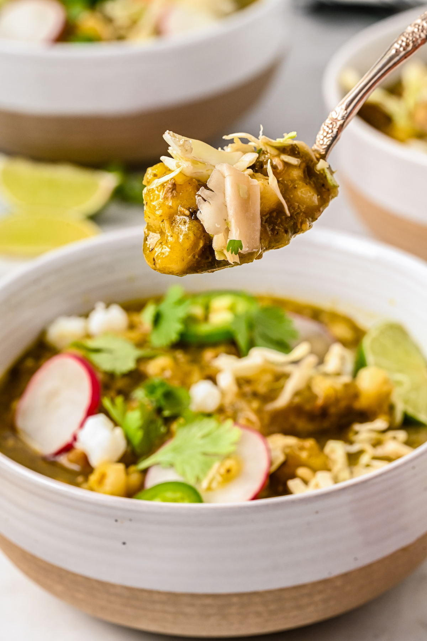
From one end to the other, the sliced radish at (237, 485) is roughly 4 centimetres.
Measured from the camera, the cilantro leaf at (196, 448) is 36 centimetres away.
The cilantro leaf at (196, 448) and the white hominy kernel at (101, 440) are 3 centimetres apart.
